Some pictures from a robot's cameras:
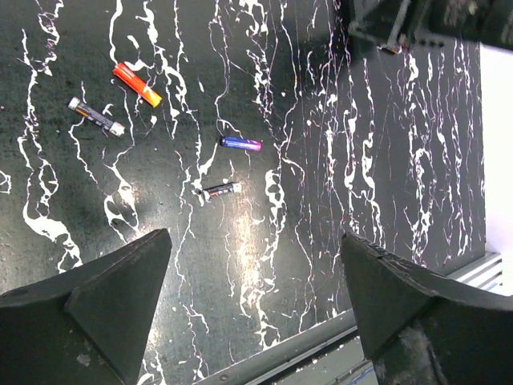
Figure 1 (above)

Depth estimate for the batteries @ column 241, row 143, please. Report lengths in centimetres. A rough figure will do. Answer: 32
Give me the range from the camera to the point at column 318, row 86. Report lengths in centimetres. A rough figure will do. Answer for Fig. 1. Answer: 39
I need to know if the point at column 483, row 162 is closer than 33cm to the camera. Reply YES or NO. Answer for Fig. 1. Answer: NO
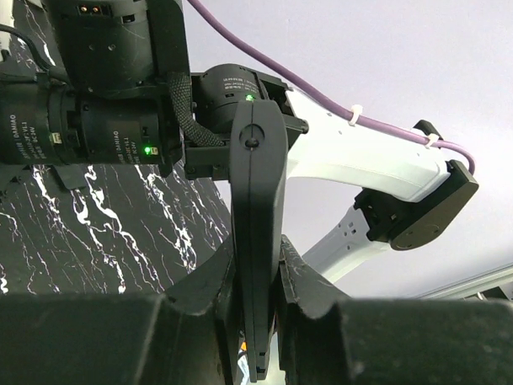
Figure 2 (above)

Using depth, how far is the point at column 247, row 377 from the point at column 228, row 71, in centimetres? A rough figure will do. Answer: 51
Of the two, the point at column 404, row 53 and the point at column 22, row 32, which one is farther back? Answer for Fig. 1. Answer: point at column 404, row 53
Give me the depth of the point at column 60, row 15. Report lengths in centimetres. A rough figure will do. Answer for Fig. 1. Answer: 24
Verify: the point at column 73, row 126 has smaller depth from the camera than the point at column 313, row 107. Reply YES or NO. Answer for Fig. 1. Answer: YES
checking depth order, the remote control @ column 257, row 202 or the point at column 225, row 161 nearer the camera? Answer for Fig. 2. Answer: remote control @ column 257, row 202
